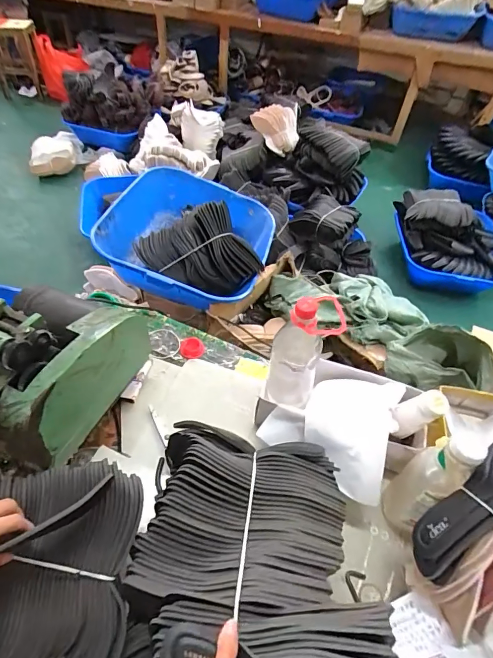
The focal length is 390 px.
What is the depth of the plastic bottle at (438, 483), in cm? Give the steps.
Edges: (479, 435), (389, 527)
Real span ≈ 18.8 cm
Span in the image = √((479 − 389)² + (527 − 435)²) = 129 px
Distance from the camera = focal length × real span ÷ span in the image = 390 × 18.8 ÷ 129 = 56.8 cm
